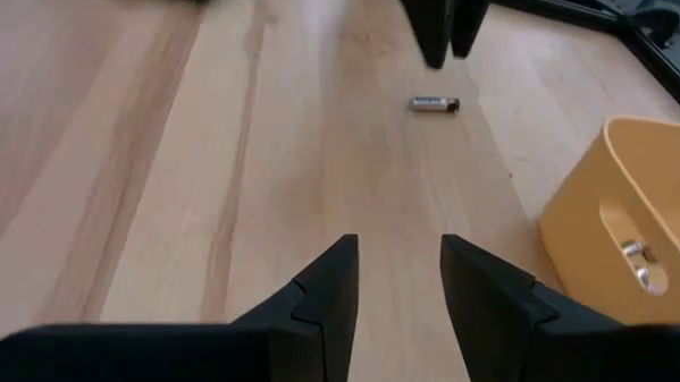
Question: Does the yellow bin near x=631, y=205 come before or after the image centre in a right-to-left scan?
Answer: before

Question: If this photo were flipped left to right, which half would the yellow bin near x=631, y=205 appear in, right or left?
Answer: left

